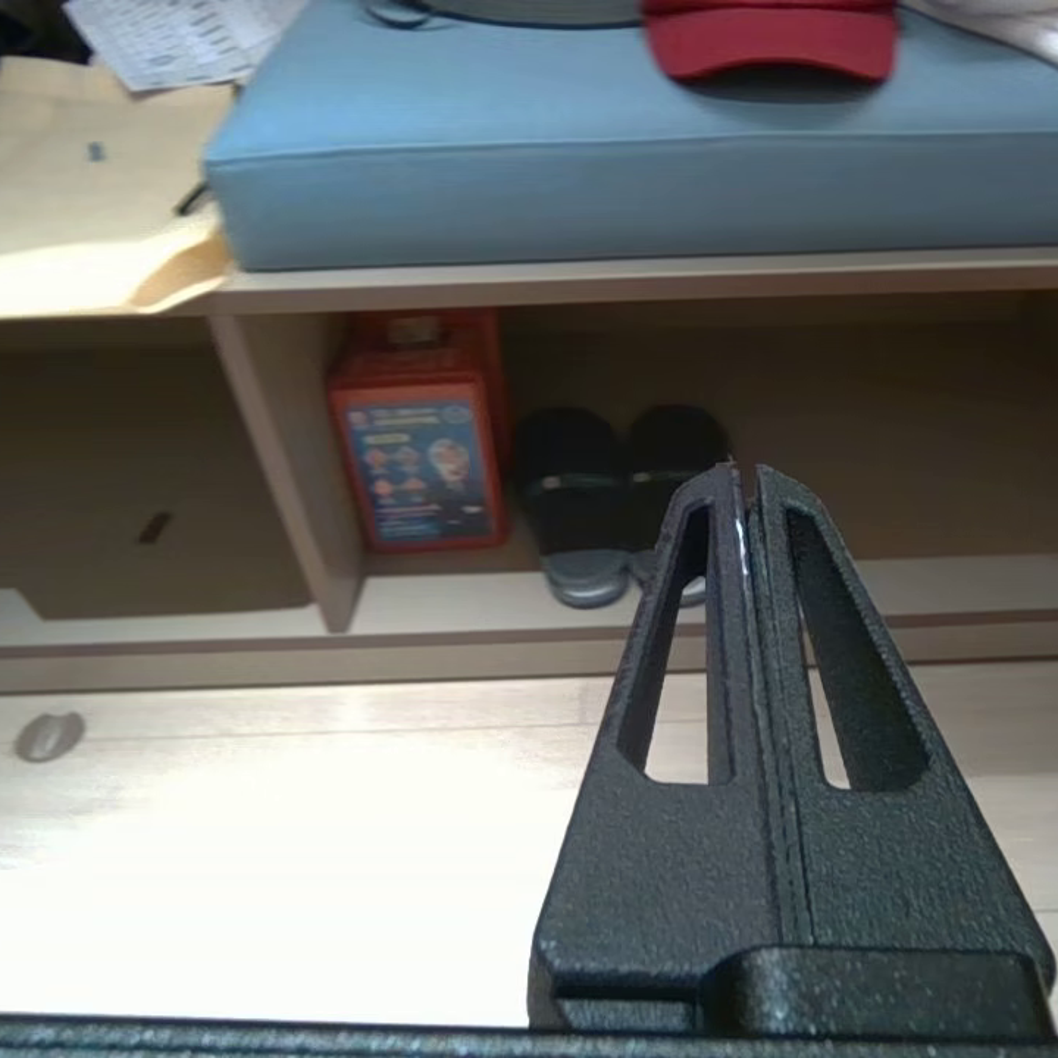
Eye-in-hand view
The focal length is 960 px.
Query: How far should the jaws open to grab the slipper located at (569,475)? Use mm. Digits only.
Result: 99
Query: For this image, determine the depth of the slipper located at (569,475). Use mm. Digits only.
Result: 975
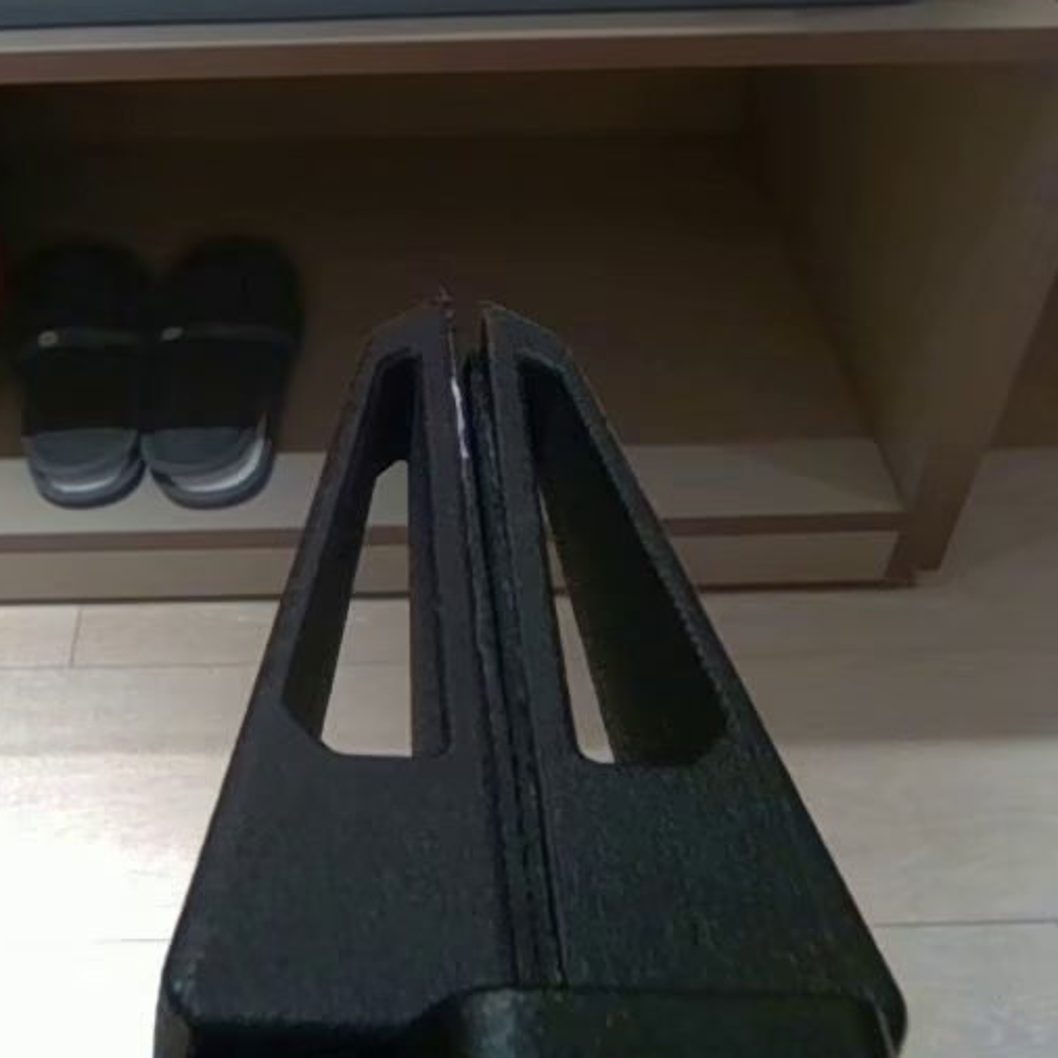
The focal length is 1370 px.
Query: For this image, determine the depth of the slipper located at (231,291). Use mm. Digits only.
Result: 1060
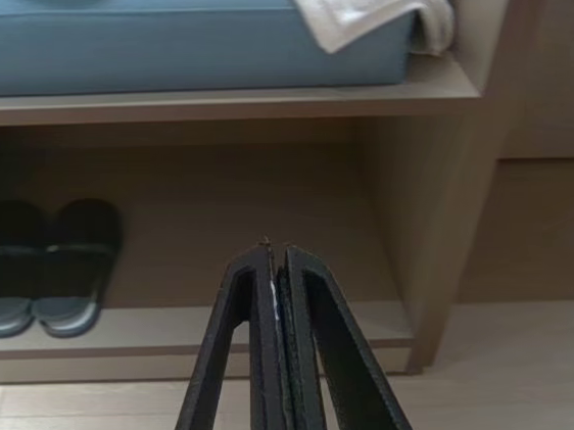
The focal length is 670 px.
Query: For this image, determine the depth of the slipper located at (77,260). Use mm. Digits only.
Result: 970
